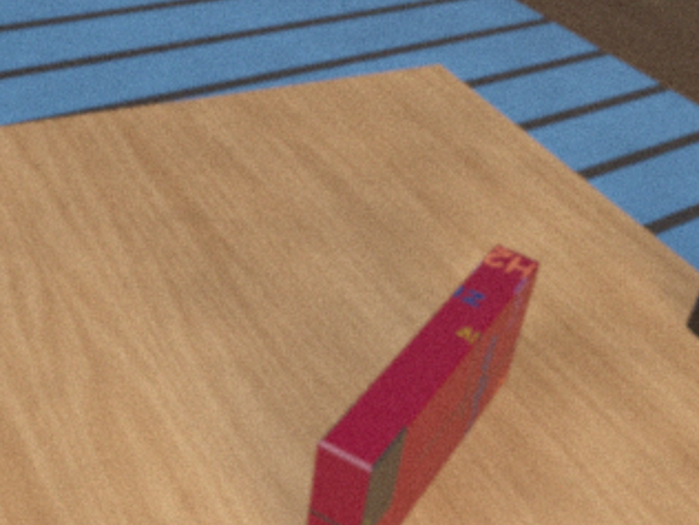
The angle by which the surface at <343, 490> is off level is 90°.
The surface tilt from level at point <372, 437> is 0°.
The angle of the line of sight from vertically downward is 54°.
